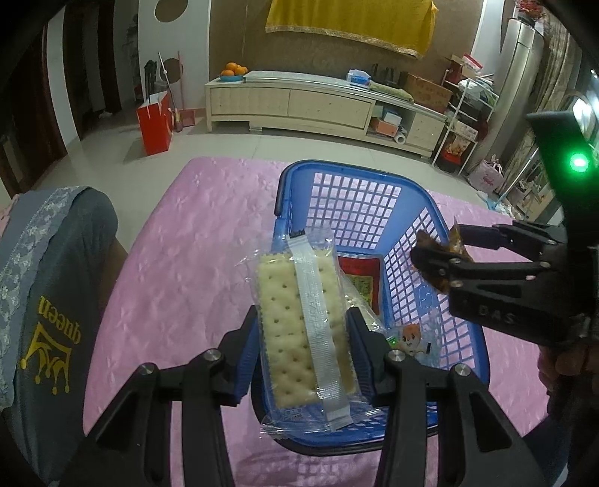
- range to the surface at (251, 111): 127 centimetres.
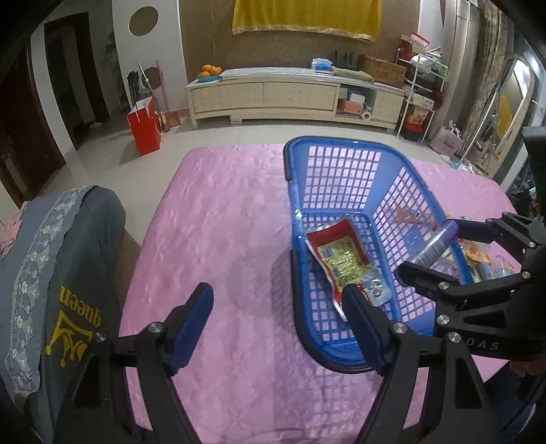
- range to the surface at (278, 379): 19 centimetres.
